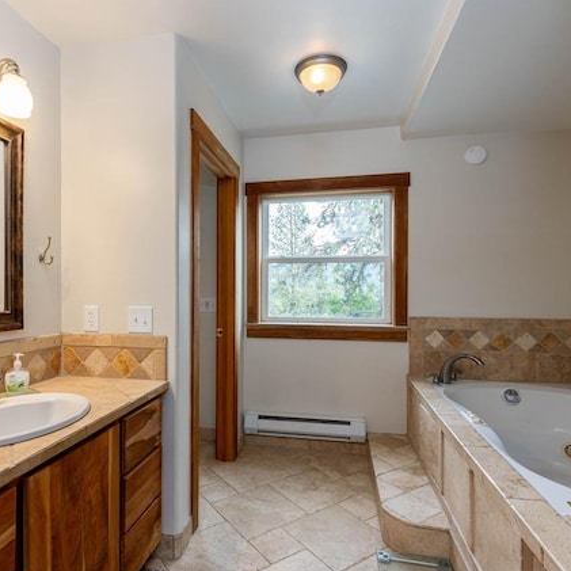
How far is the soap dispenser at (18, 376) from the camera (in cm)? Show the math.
Edges: (16, 352), (16, 394)
Actual size ≈ 16.2 cm
Size in the image = 394 − 352 = 42 px
Focal length ≈ 390 px
Depth = focal length × actual size / size in the image = 390 × 16.2 / 42 = 150.4 cm
